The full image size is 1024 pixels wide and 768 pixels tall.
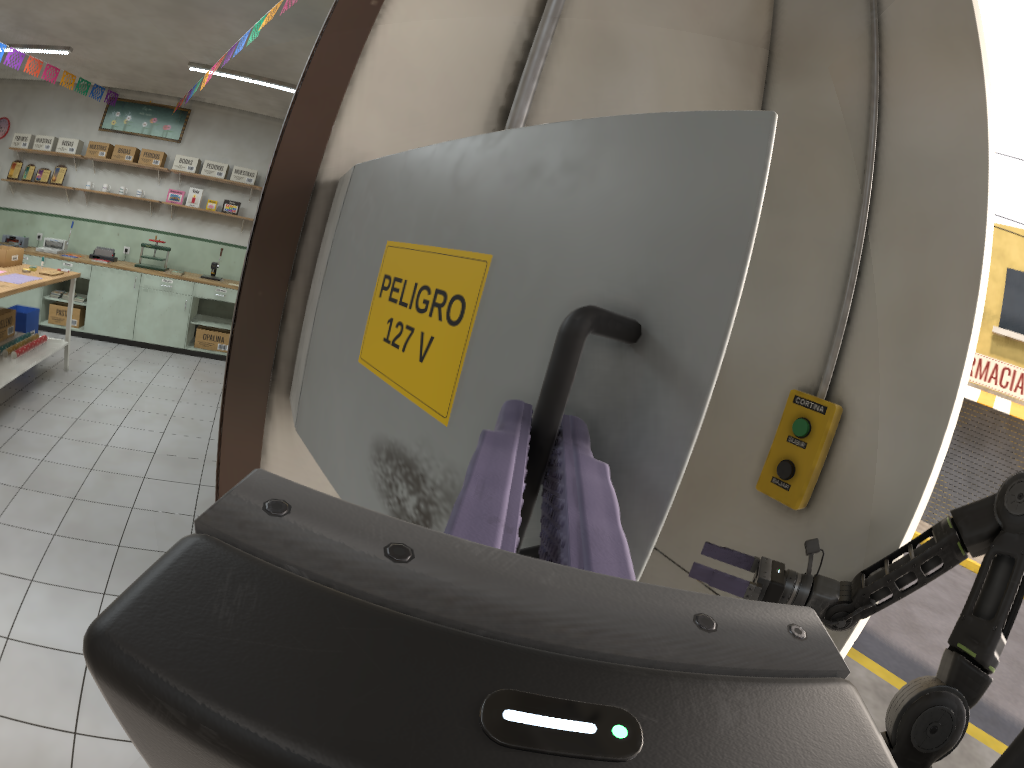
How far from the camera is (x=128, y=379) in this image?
10.308ft

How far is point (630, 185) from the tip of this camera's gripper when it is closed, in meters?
0.113

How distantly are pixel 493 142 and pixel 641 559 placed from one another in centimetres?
24.2

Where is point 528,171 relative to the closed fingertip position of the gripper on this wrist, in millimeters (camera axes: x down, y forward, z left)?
(-134, 49, 2)

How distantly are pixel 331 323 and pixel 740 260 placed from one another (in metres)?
0.375

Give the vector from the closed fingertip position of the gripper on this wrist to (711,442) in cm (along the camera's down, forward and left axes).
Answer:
(10.5, 75.1, -41.7)

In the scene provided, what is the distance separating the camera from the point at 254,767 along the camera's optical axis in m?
0.029

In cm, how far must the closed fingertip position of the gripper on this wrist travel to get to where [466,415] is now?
7.8

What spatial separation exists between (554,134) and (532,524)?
0.197m

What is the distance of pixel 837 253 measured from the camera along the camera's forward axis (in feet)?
2.376

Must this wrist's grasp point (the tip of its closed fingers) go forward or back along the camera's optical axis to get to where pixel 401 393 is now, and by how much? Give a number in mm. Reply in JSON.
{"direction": "forward", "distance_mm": 123}

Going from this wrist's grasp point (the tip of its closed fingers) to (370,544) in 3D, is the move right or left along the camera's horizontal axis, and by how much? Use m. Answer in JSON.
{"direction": "left", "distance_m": 0.032}

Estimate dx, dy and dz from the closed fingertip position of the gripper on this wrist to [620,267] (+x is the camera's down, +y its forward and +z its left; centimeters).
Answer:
(-6.9, 0.2, -3.5)

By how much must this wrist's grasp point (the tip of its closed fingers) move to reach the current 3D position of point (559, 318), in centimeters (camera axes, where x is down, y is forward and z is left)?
(-5.0, 2.5, -1.1)

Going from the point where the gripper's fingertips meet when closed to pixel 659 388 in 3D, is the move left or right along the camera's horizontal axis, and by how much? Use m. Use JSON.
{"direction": "right", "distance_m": 0.045}

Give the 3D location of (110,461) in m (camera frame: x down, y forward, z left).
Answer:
(0.453, 2.000, 2.346)

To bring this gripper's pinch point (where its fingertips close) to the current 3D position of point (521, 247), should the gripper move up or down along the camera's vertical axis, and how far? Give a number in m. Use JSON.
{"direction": "up", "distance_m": 0.090}

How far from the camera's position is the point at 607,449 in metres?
0.184

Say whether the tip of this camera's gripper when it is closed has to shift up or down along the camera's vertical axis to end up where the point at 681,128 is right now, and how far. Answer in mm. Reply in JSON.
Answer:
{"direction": "up", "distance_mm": 127}

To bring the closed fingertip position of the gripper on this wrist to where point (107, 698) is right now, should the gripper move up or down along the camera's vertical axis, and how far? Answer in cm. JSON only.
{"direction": "down", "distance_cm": 1.6}
